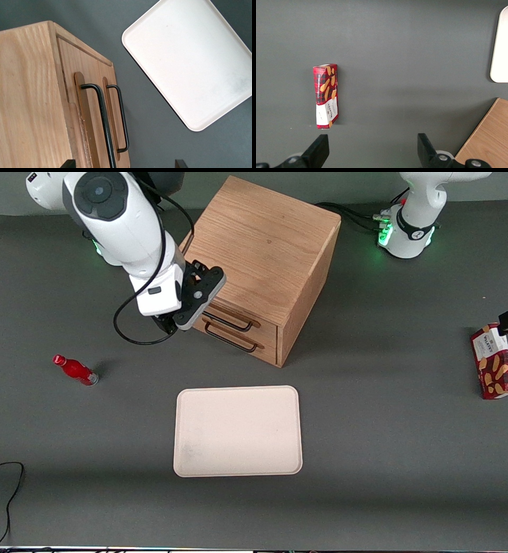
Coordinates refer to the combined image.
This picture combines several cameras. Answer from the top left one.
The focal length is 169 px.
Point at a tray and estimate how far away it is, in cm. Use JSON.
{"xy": [195, 61], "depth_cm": 49.5}
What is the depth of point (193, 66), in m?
0.497
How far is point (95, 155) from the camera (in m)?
0.277
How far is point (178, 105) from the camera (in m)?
0.512
